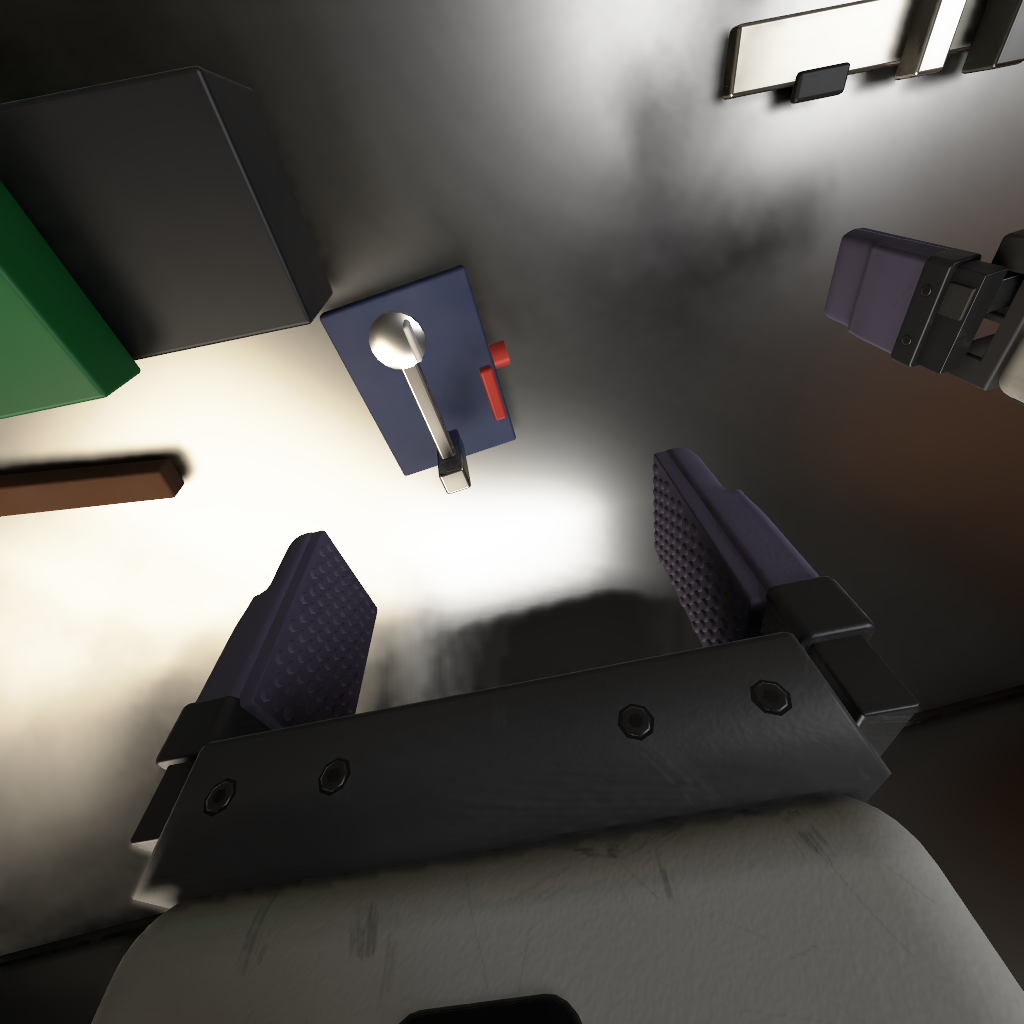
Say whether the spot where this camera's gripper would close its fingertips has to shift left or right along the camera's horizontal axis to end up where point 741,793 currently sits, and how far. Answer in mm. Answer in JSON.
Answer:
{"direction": "right", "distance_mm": 30}

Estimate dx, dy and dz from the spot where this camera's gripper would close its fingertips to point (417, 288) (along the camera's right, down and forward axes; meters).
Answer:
(-0.051, -0.138, 0.115)

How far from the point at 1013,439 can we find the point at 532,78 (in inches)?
22.44

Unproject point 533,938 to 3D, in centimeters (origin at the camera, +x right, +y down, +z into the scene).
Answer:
(0.2, 4.3, 4.3)

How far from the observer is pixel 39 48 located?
175 mm

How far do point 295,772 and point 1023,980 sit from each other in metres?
1.271

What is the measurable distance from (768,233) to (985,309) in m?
0.155

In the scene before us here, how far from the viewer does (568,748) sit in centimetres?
5.6

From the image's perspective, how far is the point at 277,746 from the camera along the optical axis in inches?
2.60

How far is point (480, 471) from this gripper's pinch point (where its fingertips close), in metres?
0.218

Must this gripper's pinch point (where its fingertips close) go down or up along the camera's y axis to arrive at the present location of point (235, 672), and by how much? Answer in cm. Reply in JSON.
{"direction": "down", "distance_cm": 2.5}

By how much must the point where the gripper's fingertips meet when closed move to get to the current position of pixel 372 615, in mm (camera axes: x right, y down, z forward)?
(-42, 26, 10)

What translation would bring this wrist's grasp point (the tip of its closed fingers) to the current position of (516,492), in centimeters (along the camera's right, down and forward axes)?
(0.8, -2.5, 23.3)

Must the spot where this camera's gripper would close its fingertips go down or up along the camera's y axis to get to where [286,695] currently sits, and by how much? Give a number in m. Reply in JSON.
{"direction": "down", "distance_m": 0.031}

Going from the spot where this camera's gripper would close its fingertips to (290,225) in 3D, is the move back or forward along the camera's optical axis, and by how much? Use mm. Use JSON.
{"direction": "forward", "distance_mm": 66}

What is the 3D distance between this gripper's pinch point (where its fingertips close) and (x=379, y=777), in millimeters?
79

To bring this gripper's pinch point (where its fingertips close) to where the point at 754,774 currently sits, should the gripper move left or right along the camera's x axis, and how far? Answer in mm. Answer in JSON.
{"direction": "right", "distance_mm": 32}

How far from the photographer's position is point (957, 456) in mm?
436

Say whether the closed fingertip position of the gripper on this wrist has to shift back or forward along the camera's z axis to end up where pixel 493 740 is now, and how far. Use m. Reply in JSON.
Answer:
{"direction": "back", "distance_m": 0.072}

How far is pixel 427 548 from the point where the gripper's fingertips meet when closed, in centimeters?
26.6
